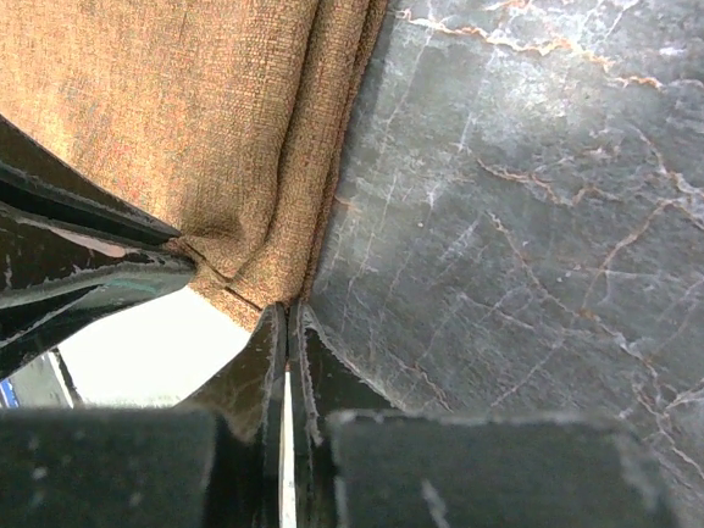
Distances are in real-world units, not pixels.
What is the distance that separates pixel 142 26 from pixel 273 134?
0.071 meters

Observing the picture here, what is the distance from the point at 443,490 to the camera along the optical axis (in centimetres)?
3.2

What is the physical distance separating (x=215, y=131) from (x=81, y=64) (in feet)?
0.290

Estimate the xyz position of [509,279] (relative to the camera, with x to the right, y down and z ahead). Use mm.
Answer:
(34, 3, 119)

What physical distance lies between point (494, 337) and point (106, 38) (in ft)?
0.533

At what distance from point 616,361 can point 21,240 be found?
111 mm

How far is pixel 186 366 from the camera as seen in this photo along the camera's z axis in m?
0.189

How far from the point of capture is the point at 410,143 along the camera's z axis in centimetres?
13.0

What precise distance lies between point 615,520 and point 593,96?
94mm

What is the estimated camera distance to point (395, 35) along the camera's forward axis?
0.130m

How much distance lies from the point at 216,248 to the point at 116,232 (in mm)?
41

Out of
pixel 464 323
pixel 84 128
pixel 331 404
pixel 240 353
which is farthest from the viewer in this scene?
pixel 84 128

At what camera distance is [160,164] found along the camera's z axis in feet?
0.539

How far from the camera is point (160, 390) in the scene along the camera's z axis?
200 millimetres

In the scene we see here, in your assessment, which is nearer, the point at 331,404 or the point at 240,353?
the point at 331,404

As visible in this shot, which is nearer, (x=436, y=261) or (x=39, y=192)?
(x=39, y=192)

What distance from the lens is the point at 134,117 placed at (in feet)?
0.562

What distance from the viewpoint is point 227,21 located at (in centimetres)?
13.9

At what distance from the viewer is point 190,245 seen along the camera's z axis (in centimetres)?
15.8

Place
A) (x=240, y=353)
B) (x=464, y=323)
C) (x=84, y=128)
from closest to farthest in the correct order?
(x=240, y=353)
(x=464, y=323)
(x=84, y=128)

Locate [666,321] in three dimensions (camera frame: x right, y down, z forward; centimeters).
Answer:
(5.7, 1.0, 10.3)

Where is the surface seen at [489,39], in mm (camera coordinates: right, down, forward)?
(30, -49, 117)

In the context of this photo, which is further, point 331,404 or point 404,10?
point 404,10
